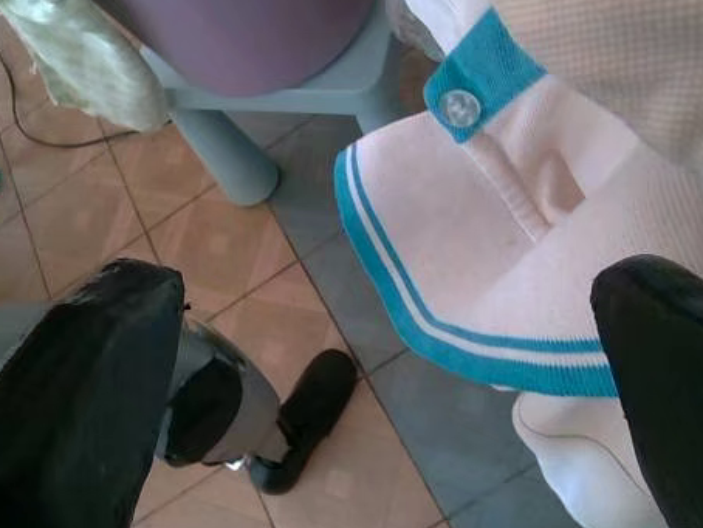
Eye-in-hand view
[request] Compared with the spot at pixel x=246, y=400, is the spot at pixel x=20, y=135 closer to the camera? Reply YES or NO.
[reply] NO
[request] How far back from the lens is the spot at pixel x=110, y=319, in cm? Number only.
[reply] 7.5
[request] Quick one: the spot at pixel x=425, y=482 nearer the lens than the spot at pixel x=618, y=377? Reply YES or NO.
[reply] NO
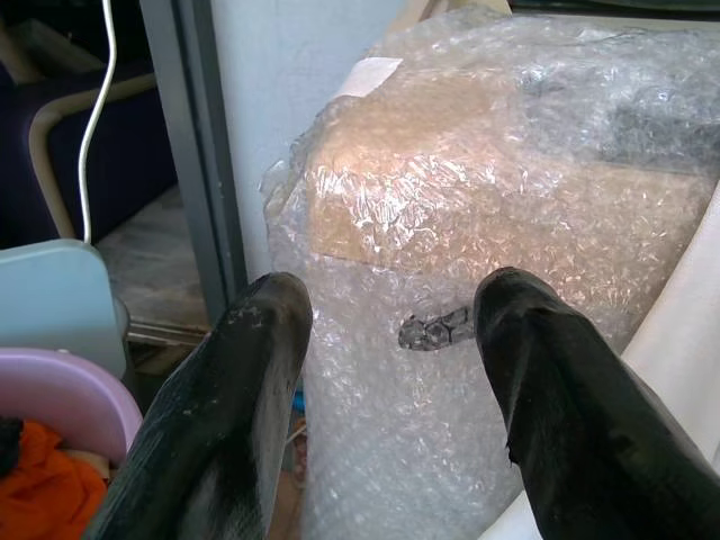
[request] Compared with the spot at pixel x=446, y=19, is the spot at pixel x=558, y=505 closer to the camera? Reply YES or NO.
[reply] YES
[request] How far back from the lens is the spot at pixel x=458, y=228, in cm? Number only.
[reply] 20.2
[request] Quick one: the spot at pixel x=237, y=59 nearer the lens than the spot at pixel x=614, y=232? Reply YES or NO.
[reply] NO
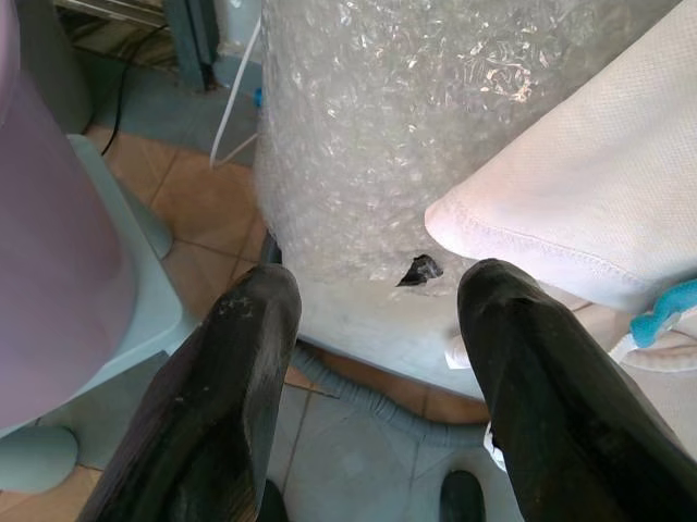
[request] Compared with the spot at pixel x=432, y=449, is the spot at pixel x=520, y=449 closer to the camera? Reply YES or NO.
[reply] YES
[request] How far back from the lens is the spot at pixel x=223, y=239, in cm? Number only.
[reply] 82.7
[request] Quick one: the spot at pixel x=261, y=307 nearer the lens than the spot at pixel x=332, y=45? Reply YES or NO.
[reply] YES
